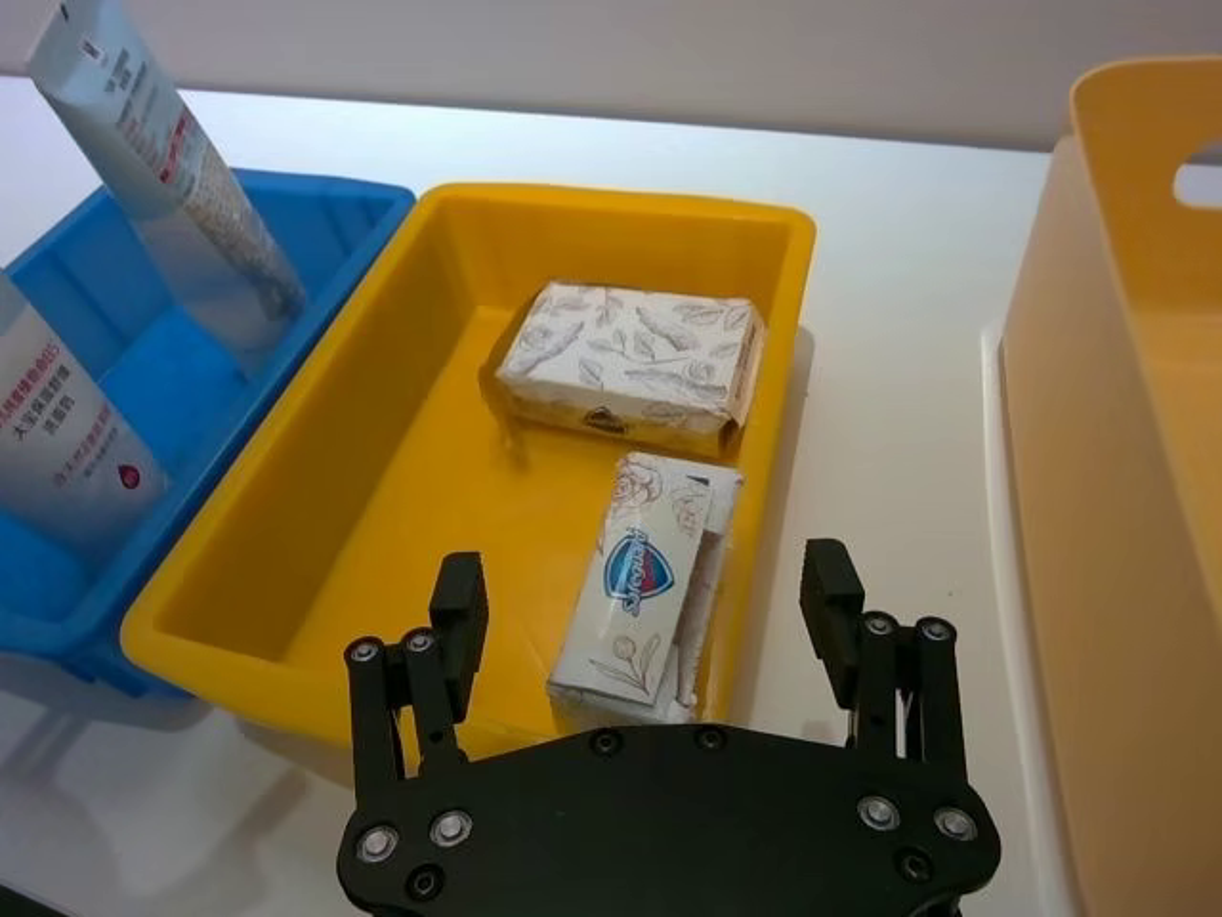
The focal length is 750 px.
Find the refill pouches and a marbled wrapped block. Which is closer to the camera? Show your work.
Refill pouches: at (170, 174), depth ≈ 27.5 cm
Marbled wrapped block: at (631, 362), depth ≈ 30.8 cm
Comparison: 27.5 < 30.8
Closer: refill pouches
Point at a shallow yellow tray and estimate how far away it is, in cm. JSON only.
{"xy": [611, 203], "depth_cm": 32.3}
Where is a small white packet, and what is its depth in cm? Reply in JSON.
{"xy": [646, 583], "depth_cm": 16.6}
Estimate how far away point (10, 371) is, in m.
0.241
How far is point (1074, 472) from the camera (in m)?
0.228
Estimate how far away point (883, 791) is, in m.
0.110
